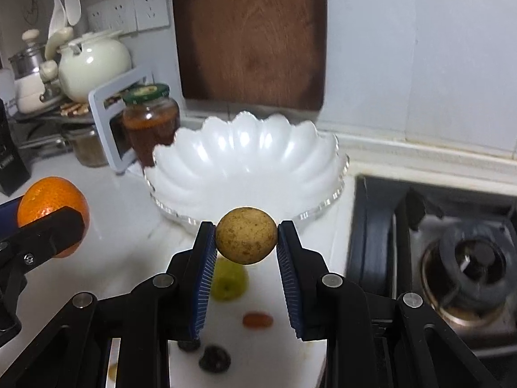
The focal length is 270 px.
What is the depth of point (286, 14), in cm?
37.1
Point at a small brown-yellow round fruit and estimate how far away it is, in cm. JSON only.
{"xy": [246, 235], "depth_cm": 10.8}
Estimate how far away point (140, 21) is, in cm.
49.1
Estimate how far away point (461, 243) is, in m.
0.227
